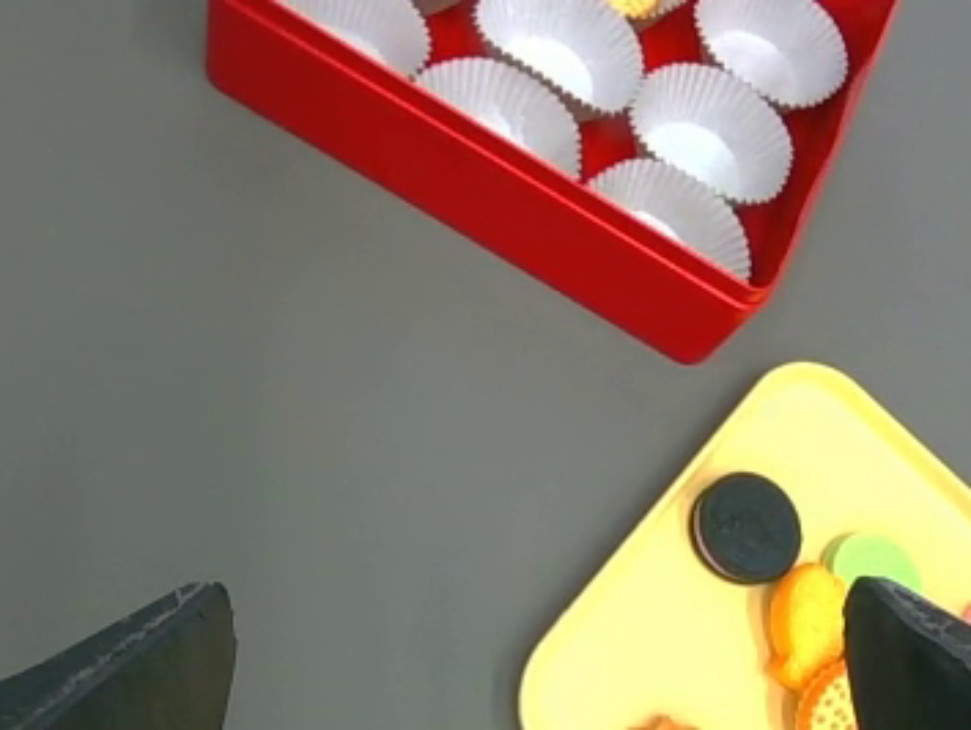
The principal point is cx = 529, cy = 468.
Determine where the paper cup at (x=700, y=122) lies with respect to the gripper's fingertips, reporting x, y, z in cm with camera axes x right, y down, z forward.
(7.7, -17.7, 33.8)
